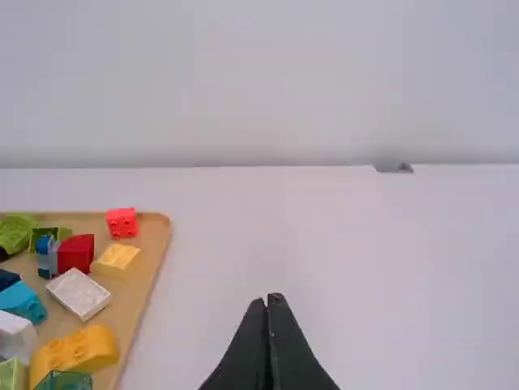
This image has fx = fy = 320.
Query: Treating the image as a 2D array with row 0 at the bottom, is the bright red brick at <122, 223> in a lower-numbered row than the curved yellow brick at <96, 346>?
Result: no
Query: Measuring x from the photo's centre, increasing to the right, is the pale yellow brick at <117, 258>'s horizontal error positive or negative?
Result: negative
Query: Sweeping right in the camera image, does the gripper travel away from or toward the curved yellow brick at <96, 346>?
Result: away from
